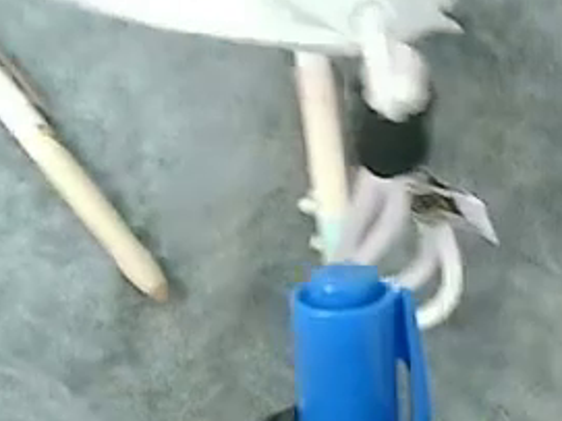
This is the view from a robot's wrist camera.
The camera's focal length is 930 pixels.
How far are the blue pen located at [353, 372] and pixel [233, 133] from each other in centimetres? Round it. Number only.
Answer:
23
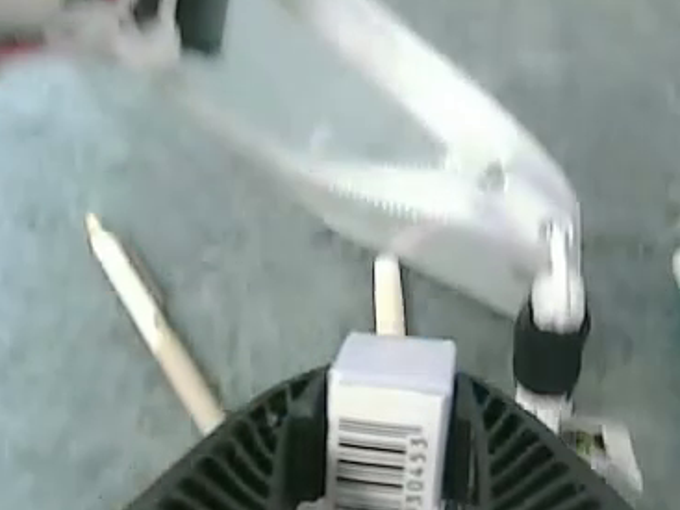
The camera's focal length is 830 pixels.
How far are pixel [113, 312] and pixel [97, 347] from each other in centimetres? Round it. Number only.
Answer:
2
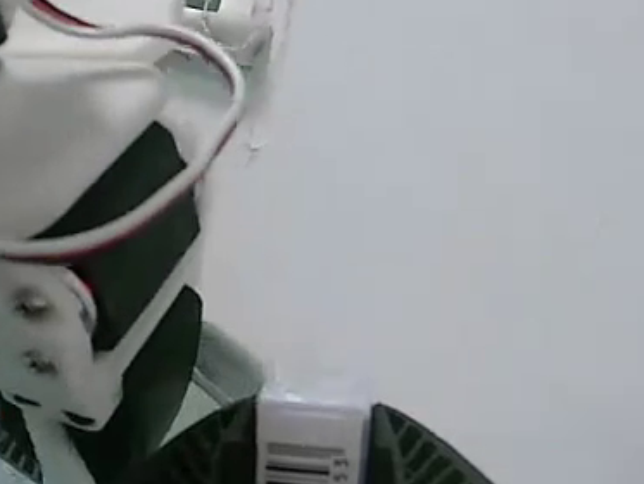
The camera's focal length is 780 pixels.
How far are pixel [249, 237] and pixel [627, 339] from each other in centimetres? Round it. Number only.
Answer:
28
